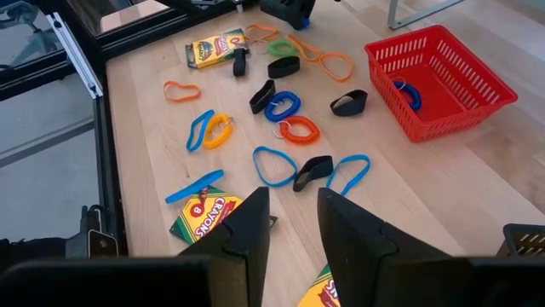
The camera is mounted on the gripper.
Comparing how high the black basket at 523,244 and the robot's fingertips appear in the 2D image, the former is lower.
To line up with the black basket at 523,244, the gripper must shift right.
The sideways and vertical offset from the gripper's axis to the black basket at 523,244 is 20.6 cm right and 10.2 cm down.
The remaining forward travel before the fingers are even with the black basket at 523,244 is 9.8 cm.
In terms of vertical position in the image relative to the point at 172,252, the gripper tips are further up.
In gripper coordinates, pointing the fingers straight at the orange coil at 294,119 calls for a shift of 2.2 cm right and 4.0 cm down.
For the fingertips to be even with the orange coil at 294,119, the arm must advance 28.9 cm.
